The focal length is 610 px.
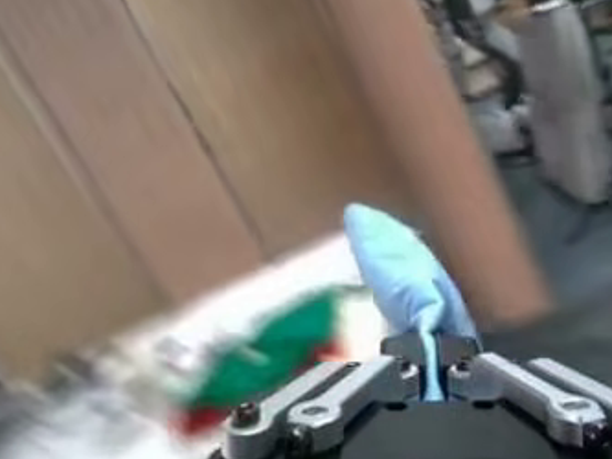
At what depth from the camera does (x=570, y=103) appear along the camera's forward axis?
2394 millimetres

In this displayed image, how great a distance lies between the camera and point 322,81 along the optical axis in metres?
1.828

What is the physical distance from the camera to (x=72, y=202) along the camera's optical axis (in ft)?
6.708

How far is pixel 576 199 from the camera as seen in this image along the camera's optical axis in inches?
106.03

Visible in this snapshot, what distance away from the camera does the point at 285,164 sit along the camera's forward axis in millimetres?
1813

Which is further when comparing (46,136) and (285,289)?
(46,136)

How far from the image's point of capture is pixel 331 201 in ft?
6.142

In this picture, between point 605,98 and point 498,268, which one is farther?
point 605,98

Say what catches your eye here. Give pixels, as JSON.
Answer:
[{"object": "cloth", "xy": [407, 278]}]

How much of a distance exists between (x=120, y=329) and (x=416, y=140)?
3.837ft

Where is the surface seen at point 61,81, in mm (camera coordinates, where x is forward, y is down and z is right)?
(1879, -435, -702)

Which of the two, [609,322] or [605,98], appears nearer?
[609,322]

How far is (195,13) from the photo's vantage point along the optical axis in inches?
66.17

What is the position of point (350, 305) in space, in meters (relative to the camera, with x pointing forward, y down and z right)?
(0.866, 0.108, 0.066)

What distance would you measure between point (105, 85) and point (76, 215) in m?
0.471

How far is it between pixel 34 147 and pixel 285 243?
83.4 cm

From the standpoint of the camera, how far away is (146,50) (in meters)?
1.664

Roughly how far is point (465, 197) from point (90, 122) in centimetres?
113.0
